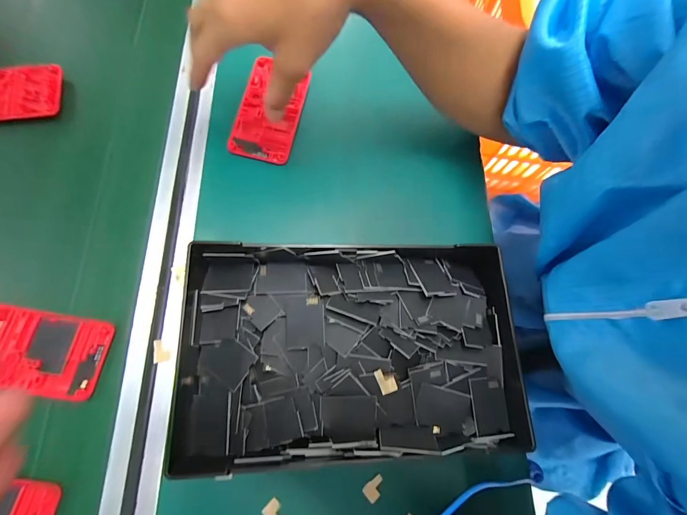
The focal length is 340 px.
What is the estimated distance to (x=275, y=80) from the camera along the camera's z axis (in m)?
0.267

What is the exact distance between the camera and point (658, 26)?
7.76 inches

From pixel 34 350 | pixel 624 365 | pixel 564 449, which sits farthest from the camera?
pixel 564 449

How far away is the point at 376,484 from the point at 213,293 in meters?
0.203

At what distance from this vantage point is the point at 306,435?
250 millimetres

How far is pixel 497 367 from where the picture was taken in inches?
11.10

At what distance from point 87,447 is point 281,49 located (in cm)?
36.4

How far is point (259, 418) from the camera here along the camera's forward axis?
0.838ft

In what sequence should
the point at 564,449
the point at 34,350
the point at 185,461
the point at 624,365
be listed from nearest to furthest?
the point at 624,365 → the point at 185,461 → the point at 34,350 → the point at 564,449

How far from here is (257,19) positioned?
23.2cm

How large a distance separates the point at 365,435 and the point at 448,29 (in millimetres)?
313

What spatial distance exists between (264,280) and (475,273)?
19.5 centimetres

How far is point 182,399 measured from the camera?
0.263m

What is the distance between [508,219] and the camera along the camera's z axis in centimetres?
46.8

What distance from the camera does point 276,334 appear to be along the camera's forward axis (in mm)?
280

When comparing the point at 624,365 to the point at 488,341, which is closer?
the point at 624,365

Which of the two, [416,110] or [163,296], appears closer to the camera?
[163,296]

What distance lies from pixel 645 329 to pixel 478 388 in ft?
0.381

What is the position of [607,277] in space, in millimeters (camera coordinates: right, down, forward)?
(183, 14, 237)

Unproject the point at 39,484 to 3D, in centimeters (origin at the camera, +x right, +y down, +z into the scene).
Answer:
(-22.0, 16.5, 24.8)

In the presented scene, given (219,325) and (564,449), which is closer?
(219,325)

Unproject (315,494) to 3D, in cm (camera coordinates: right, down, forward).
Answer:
(-2.2, 19.1, 27.5)

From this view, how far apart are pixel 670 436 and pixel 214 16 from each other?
374 mm
